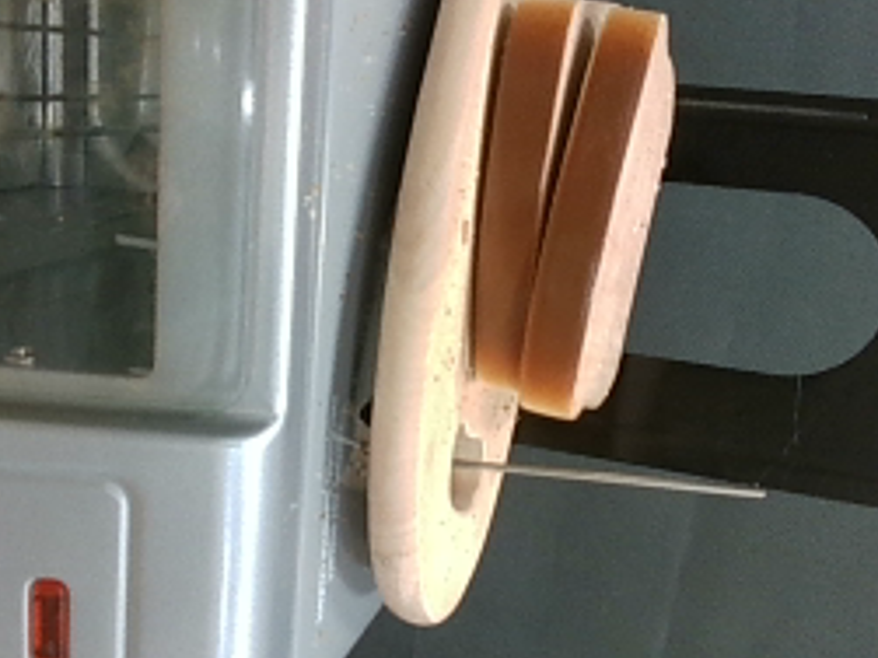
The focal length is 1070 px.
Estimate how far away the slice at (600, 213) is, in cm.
21.7
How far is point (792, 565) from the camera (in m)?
0.476
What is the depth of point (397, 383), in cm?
20.1
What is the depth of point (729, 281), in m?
0.464
